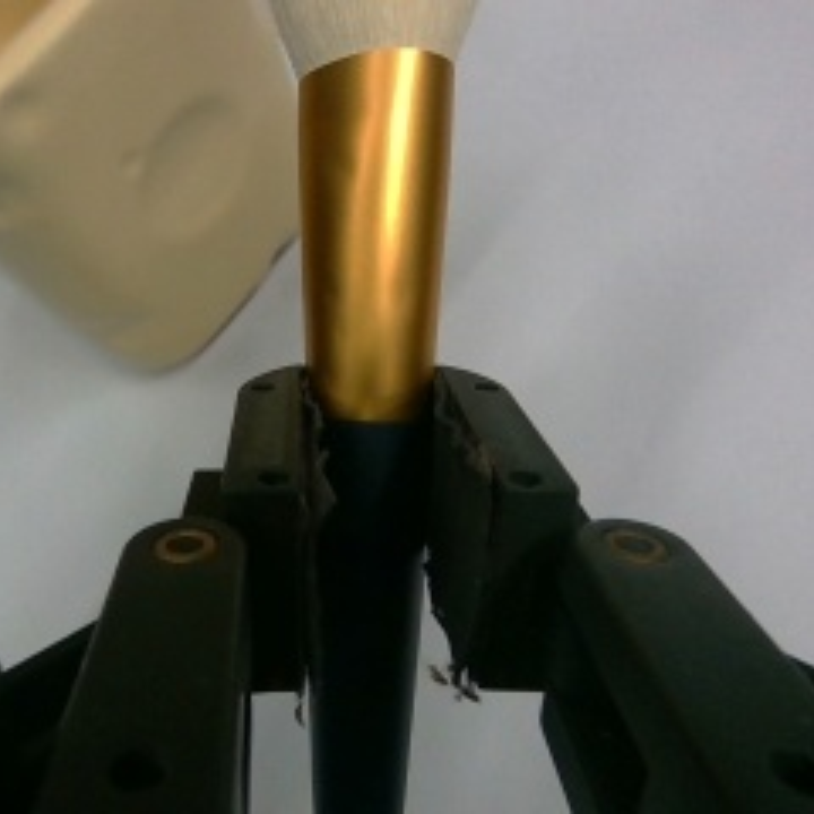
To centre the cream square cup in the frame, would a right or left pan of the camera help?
left
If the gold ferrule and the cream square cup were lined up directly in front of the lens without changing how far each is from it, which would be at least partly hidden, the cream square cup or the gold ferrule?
the cream square cup
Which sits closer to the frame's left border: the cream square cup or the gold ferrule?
the cream square cup
